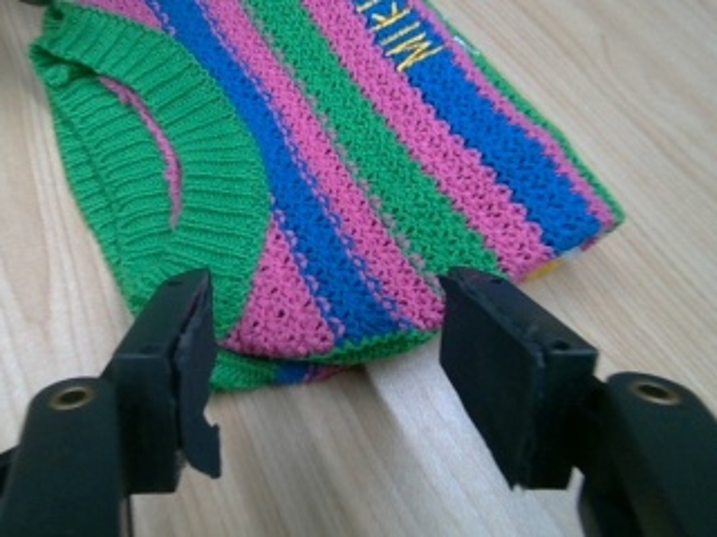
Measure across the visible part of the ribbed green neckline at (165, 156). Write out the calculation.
True span ≈ 5.2 cm
Edge pixels: (77, 200), (240, 121)
Apparent span = √((240 - 77)² + (200 - 121)²) = 181 px
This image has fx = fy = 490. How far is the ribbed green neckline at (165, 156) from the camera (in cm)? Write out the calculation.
Depth = focal length · true span / apparent span = 490 · 5.2 / 181 = 14.1 cm
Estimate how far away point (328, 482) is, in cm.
11.9
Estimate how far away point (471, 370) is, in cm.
8.6
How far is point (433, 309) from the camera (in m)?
0.11
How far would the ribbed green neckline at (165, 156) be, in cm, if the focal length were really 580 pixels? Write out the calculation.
Depth = focal length · true span / apparent span = 580 · 5.2 / 181 = 16.7 cm
